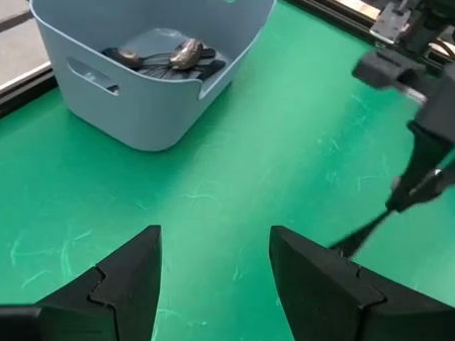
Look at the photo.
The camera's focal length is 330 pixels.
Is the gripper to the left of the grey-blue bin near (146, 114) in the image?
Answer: No
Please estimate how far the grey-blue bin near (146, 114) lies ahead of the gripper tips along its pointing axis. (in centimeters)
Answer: 21.6
